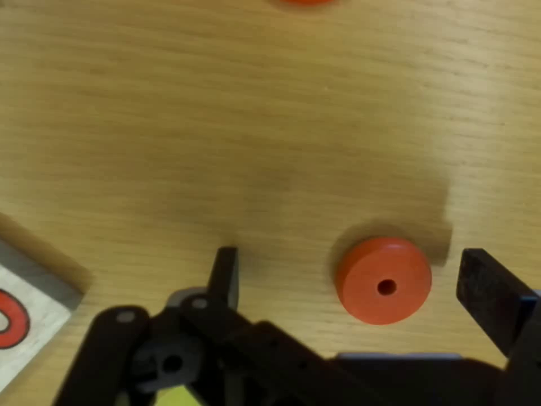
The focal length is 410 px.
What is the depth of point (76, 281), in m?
0.164
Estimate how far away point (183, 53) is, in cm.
13.6
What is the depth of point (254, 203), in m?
0.157
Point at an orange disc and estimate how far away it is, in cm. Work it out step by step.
Pixel: (384, 269)
Edges: (338, 294), (429, 266)
Apparent size = sqrt((429 - 338)^2 + (294 - 266)^2) = 95 px
True size: about 3.7 cm
Distance = focal length * true size / apparent size = 410 * 3.7 / 95 = 16.0 cm
